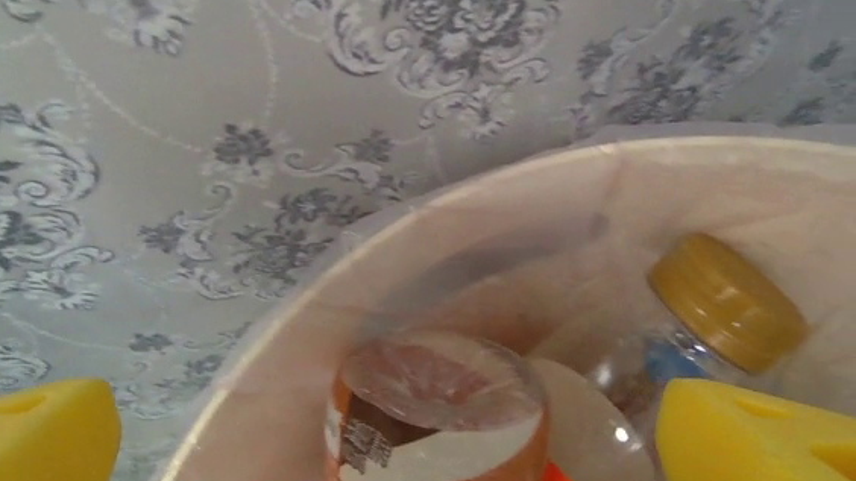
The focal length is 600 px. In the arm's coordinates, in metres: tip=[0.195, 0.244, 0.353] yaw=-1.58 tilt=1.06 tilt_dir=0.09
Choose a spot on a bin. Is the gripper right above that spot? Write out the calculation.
Bin: pixel (342, 264)
Where the gripper would land: (427, 470)
Error right in the picture: about -0.017 m
Error up in the picture: about 0.046 m
Picture right, in the arm's axes = (cos(yaw), sin(yaw)) = (cos(-1.58), sin(-1.58)) = (-0.009, -1.000)
Picture up, in the arm's axes = (-sin(yaw), cos(yaw)) = (1.000, -0.009)
Move = error right * picture right + error up * picture up = -0.017 * (-0.009, -1.000) + 0.046 * (1.000, -0.009) = (0.046, 0.017) m
Target = tip + move = (0.195, 0.244) + (0.046, 0.017) = (0.241, 0.261) m
Length of the move = sqrt(0.046^2 + 0.017^2) = 0.049 m
Lined up (within 0.02 m)? 0.049 >= 0.02, so no
